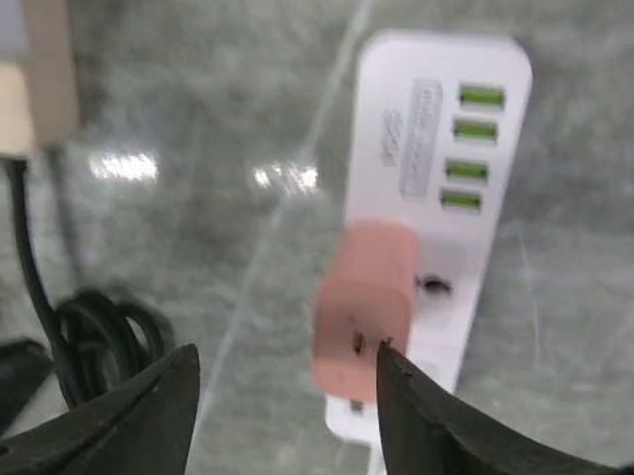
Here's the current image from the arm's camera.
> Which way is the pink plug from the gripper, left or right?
right
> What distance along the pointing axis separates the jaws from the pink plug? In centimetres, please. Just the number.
0.7
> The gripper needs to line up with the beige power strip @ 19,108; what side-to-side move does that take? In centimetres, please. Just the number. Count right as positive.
-9.8
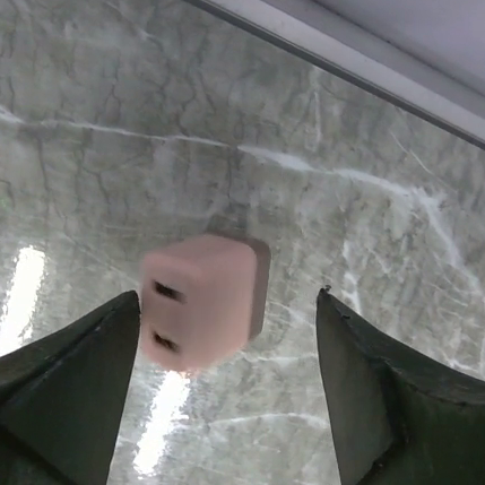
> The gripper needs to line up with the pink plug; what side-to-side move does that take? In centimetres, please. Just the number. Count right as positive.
-0.7
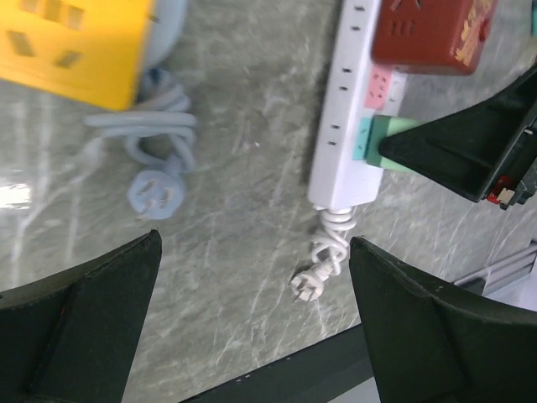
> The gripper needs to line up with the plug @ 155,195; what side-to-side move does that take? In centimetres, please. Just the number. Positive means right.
-7.1
